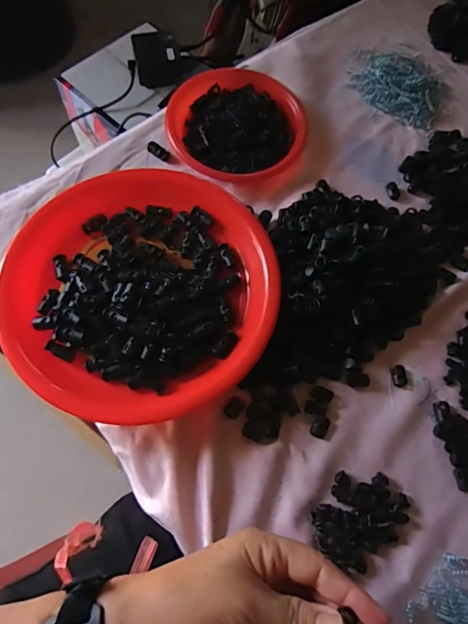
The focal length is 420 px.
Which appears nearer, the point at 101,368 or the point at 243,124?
the point at 101,368

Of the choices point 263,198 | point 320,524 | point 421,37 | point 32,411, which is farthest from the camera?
point 32,411

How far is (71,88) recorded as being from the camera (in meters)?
0.705

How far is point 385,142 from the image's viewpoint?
1.725 feet

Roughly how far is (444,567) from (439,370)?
0.173 m

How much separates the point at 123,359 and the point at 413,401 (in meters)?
0.279

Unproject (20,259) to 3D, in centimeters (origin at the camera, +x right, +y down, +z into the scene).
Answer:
(-20.6, -5.0, 40.7)

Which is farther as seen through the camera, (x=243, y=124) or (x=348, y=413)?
(x=243, y=124)

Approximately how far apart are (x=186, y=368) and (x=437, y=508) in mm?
259

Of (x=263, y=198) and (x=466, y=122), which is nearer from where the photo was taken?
(x=263, y=198)

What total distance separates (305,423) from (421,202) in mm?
296

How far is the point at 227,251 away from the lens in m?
0.432

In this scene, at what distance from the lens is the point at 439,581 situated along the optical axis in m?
0.355

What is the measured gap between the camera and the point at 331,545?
35.7 cm

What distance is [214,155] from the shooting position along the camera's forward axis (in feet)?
1.591

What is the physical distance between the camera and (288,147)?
496 millimetres

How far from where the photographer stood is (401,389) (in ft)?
1.362

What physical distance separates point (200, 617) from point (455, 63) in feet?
2.273

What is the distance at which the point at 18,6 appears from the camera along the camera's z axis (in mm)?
1247

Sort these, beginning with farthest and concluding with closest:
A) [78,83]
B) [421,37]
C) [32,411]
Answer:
[32,411] > [78,83] > [421,37]

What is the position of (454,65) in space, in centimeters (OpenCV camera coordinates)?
(30.0, -33.6, 57.4)

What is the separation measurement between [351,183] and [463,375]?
0.244 m

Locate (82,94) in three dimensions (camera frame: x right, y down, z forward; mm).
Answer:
(-252, -361, 702)
